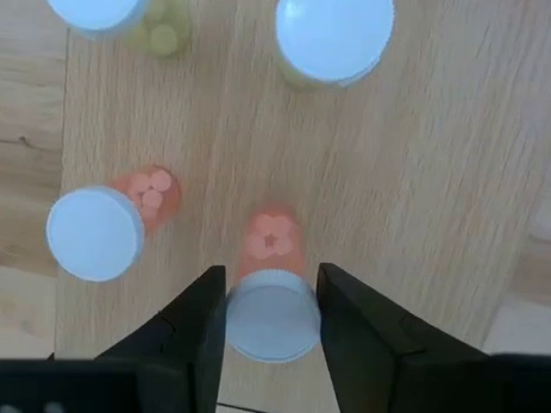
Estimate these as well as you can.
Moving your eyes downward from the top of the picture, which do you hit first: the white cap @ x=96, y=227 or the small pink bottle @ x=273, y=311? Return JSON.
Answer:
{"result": "the white cap"}
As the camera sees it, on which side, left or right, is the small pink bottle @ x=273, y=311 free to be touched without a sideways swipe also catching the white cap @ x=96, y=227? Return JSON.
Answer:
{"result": "right"}
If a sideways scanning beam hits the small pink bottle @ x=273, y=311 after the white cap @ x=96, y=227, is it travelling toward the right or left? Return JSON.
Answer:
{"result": "right"}
